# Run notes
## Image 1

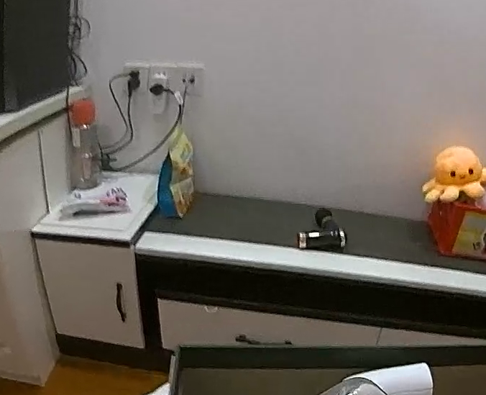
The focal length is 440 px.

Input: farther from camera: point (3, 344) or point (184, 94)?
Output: Point (184, 94).
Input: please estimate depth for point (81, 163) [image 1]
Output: 1.3 meters.
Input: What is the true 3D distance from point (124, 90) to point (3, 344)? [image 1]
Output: 0.8 meters.
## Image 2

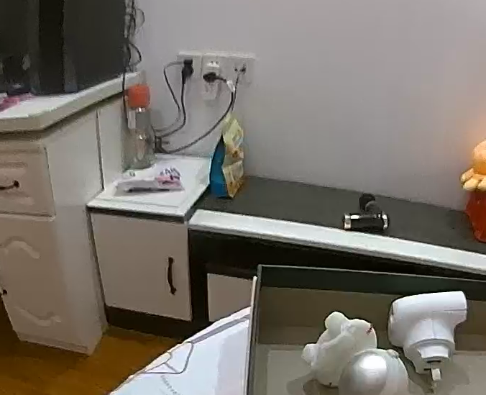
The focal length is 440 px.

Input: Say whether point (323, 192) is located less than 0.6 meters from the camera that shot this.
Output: No.
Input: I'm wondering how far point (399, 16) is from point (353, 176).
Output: 0.5 meters.
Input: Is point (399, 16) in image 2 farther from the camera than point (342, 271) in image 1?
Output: Yes.
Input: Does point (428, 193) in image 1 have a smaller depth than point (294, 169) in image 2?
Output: Yes.
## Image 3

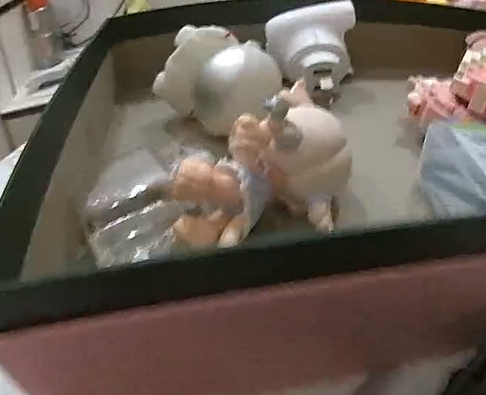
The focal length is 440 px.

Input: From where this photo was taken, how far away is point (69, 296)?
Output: 0.1 meters.
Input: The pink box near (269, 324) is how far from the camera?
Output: 0.1 meters.
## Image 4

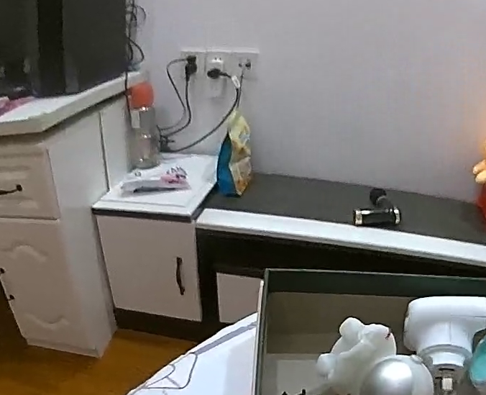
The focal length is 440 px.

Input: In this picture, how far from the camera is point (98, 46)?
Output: 1.2 meters.
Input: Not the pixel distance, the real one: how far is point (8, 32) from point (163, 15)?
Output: 0.5 meters.
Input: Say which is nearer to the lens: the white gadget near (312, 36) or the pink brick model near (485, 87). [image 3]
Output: The pink brick model.
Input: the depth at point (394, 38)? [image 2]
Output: 1.2 meters.
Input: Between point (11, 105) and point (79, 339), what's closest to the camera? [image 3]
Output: Point (79, 339).
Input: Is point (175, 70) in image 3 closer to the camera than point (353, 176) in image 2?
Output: Yes.
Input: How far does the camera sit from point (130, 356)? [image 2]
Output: 1.3 meters.
